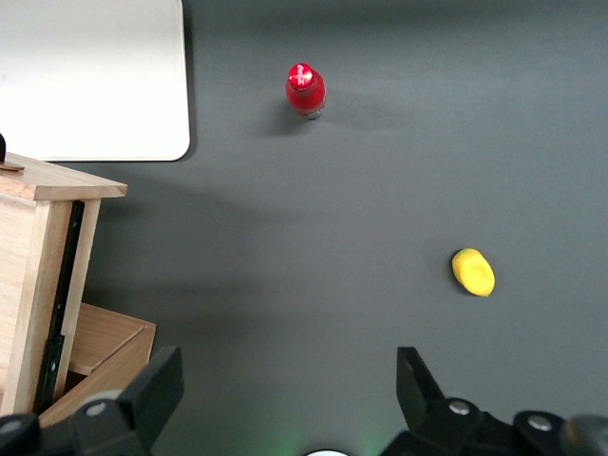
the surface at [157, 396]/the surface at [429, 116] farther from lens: the surface at [429, 116]
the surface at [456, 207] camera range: 605 millimetres
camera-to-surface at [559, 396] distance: 653 millimetres
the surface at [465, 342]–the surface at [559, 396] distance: 201 millimetres
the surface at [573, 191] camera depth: 593 millimetres
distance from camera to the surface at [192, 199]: 621 millimetres
